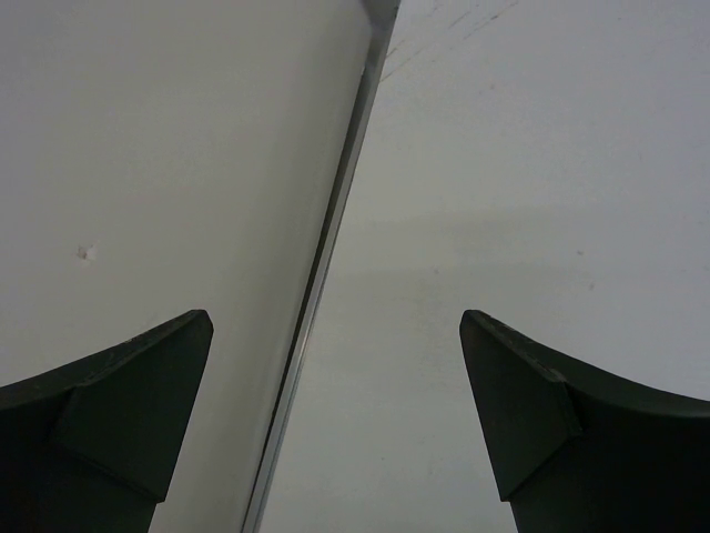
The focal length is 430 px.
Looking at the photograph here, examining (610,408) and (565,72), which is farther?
(565,72)

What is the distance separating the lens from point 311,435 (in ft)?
1.090

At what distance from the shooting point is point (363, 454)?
30.4 centimetres

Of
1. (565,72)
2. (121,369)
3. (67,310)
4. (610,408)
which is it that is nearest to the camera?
(610,408)

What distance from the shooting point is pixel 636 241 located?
26.7 centimetres

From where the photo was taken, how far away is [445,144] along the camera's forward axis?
381mm

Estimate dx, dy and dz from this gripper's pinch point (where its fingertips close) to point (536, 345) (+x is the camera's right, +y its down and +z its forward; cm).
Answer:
(5.1, 0.1, -4.3)

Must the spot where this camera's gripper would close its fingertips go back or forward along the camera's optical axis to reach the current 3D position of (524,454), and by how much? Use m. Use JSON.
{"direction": "back", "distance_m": 0.052}

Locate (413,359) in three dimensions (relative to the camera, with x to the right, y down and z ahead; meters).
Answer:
(0.048, 0.063, 0.314)

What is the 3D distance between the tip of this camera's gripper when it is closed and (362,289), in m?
0.215

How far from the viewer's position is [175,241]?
331 mm

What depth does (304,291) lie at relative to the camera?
18.24 inches

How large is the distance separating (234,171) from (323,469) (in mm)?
256

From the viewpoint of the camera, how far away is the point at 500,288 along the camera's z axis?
30.1 centimetres

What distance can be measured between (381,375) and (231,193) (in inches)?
7.92

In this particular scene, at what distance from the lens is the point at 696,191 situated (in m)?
0.260

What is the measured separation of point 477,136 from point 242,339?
271 mm

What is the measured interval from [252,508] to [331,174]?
1.163 ft

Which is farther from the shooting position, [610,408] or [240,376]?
[240,376]

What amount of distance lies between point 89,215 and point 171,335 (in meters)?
0.202

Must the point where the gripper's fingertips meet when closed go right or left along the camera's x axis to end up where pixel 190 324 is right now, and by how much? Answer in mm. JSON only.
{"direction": "left", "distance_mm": 44}

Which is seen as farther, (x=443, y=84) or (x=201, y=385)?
(x=443, y=84)

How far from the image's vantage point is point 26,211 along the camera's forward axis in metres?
0.246

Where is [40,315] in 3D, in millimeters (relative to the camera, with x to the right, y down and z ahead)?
(-180, 25, 252)

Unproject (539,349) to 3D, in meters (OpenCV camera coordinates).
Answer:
(0.047, 0.018, 0.104)

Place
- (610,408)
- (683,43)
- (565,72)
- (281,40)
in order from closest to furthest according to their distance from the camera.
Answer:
(610,408), (683,43), (565,72), (281,40)
